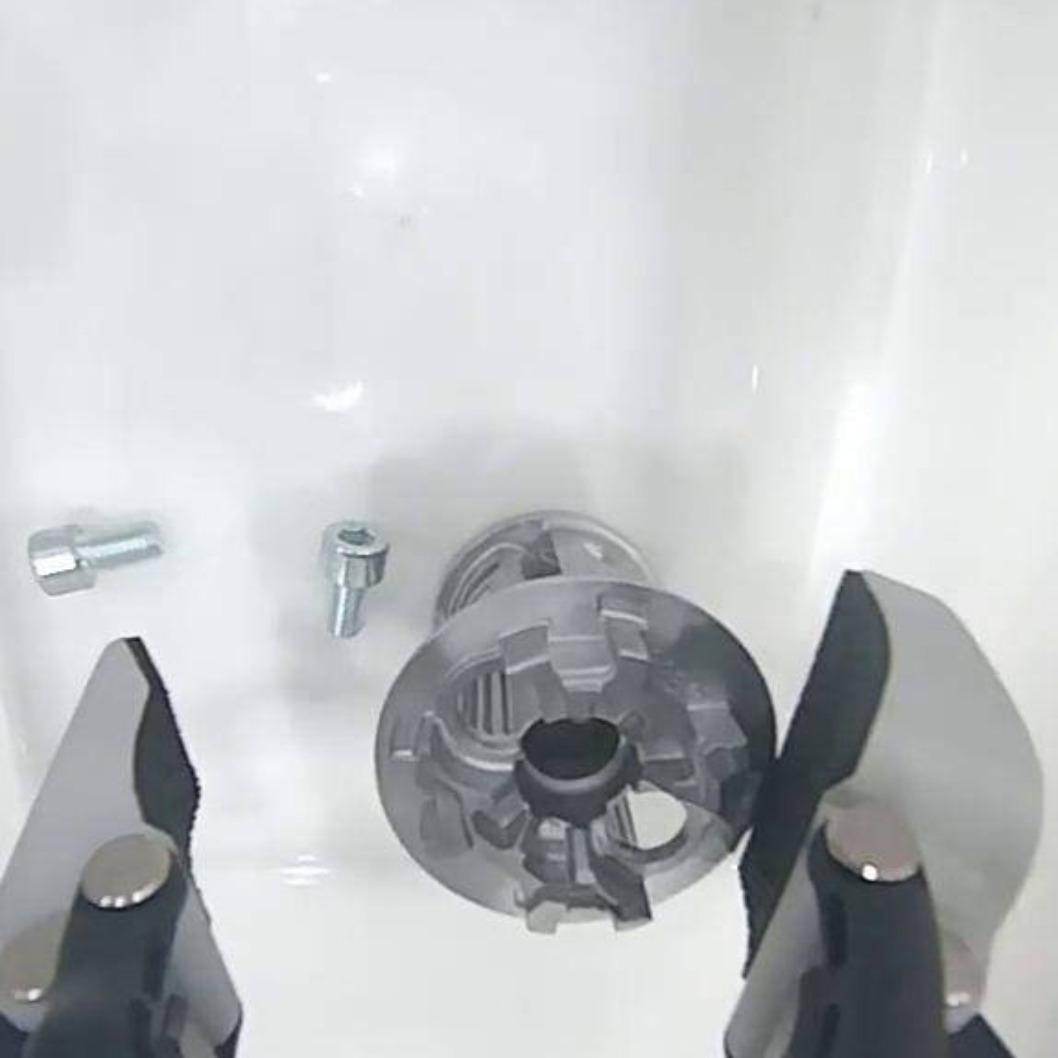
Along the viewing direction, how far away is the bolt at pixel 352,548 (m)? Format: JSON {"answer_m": 0.169}
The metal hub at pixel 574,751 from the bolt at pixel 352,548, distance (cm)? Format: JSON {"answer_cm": 7.5}
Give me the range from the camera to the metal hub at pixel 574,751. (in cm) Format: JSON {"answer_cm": 11.1}
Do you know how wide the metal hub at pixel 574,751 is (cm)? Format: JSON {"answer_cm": 4.5}
